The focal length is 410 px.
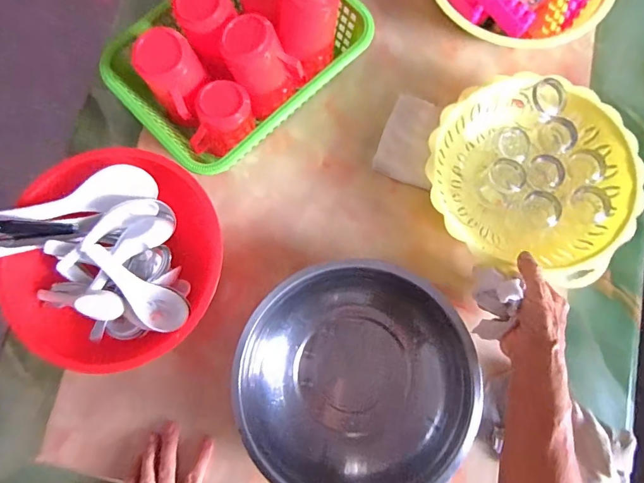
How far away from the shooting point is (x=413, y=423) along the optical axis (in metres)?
0.467

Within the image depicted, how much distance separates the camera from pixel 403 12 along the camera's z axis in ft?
1.991

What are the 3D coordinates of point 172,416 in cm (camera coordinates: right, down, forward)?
(-19.0, 22.2, 52.1)

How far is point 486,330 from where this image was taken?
45.7 centimetres

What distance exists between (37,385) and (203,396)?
0.224 meters

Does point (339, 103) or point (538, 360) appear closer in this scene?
point (538, 360)

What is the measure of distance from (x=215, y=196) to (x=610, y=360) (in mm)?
540

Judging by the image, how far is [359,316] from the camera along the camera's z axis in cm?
50.3

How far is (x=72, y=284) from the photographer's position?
1.606 ft

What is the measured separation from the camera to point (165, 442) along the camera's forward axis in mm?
485

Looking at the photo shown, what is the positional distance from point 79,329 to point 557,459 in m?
0.491

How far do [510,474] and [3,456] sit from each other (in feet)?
2.014

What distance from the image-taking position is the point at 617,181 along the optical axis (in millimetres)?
491

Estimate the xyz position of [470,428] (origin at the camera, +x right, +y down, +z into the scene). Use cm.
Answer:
(15.6, 19.6, 43.1)

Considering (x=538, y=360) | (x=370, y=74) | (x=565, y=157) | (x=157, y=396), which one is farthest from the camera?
(x=370, y=74)

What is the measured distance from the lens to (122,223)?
19.55 inches

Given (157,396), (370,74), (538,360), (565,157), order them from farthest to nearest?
1. (370,74)
2. (157,396)
3. (565,157)
4. (538,360)

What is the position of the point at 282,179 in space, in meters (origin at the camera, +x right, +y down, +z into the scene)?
(-0.054, -0.084, 0.557)

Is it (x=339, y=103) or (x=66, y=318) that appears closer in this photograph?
(x=66, y=318)

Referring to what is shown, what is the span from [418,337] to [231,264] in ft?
0.828

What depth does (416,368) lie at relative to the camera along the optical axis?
48.0cm

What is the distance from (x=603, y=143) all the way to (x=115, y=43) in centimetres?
61.1
